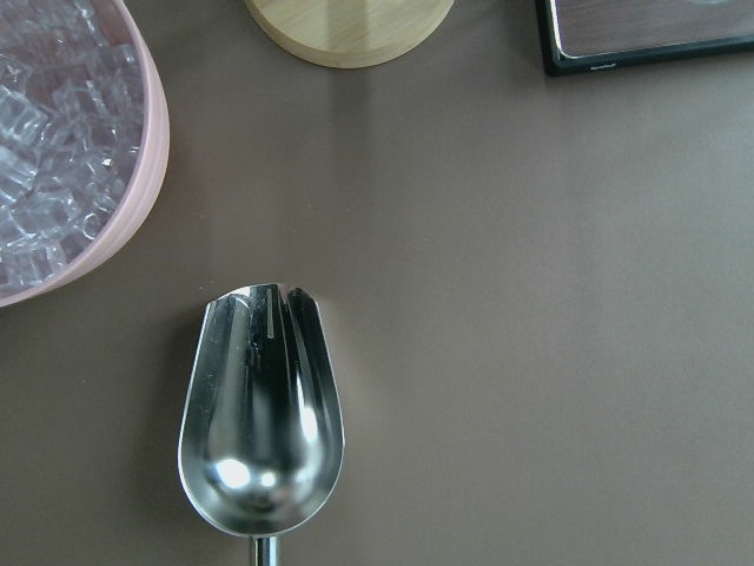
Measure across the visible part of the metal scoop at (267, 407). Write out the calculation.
True size ≈ 14.7 cm
Endpoints: (248, 537), (285, 288)
Apparent size = √((285 − 248)² + (537 − 288)²) = 252 px
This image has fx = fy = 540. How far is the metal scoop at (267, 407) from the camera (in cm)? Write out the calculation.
Distance = focal length × true size ÷ apparent size = 540 × 14.7 ÷ 252 = 31.5 cm
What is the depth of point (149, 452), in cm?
35.6
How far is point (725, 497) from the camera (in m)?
0.343
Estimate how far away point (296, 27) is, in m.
0.348
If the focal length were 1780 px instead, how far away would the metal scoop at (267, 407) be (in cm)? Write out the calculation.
Distance = focal length × true size ÷ apparent size = 1780 × 14.7 ÷ 252 = 103.8 cm
